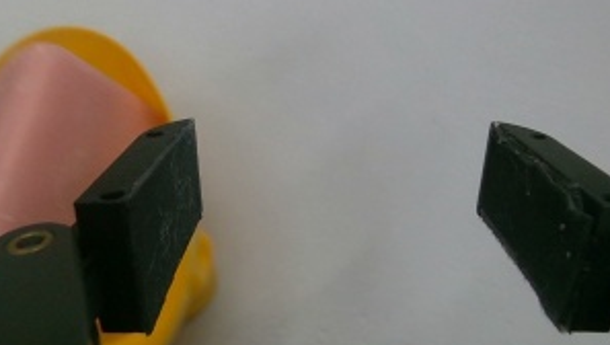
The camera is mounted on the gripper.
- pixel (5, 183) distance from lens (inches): 4
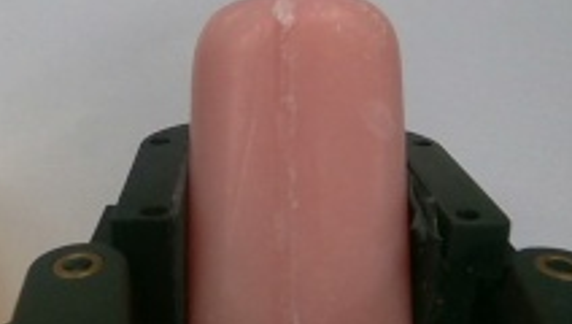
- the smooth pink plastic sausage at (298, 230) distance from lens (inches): 3
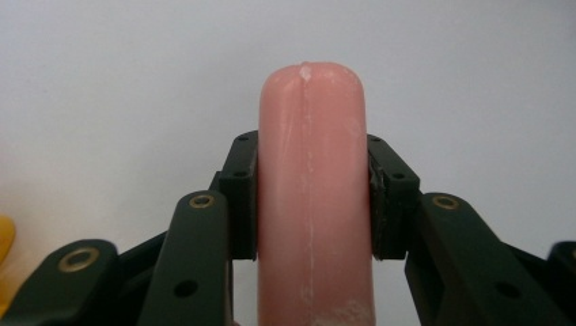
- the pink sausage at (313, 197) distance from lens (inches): 3
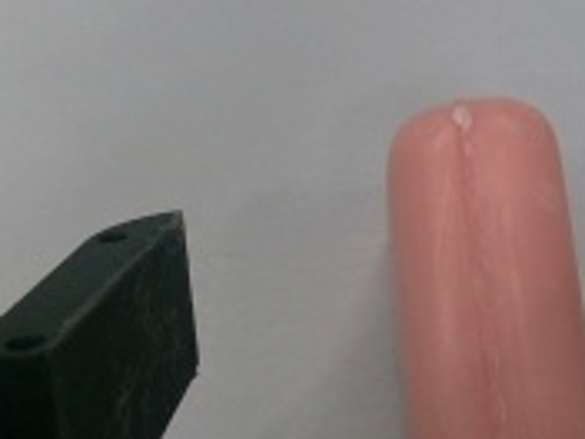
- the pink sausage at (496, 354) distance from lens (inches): 4
